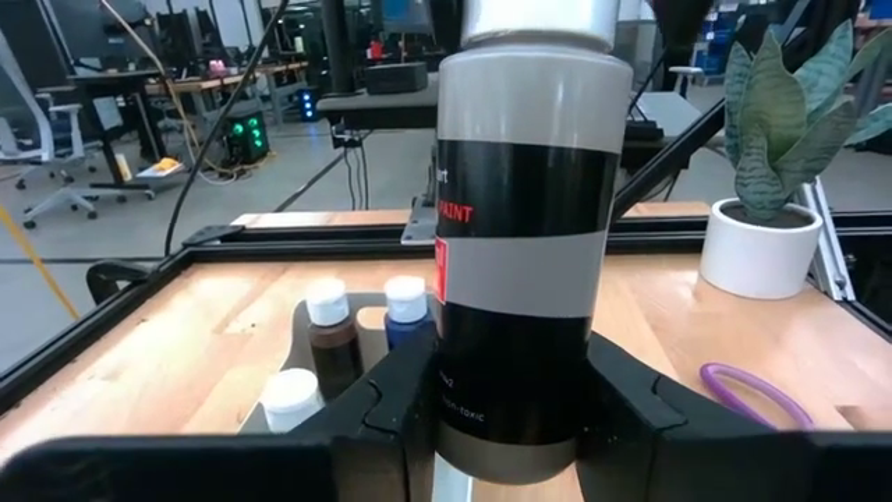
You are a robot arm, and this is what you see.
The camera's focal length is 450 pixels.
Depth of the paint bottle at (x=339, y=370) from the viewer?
31.5 cm.
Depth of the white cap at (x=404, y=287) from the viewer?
29.9 cm.
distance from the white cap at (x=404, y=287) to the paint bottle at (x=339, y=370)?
7.7 cm.
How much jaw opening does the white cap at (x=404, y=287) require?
2.6 cm.
